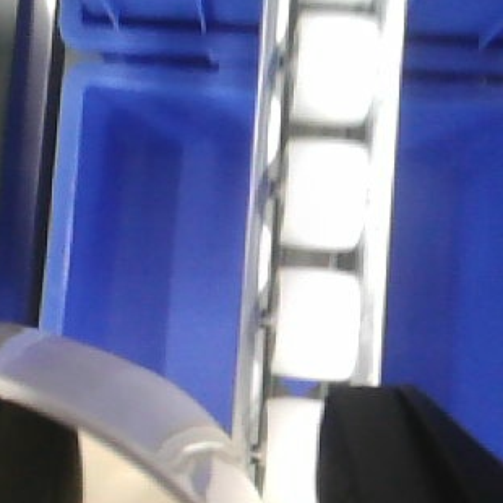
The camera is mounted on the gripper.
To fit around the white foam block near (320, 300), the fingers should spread 24 mm.
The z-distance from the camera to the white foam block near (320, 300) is 226 mm.
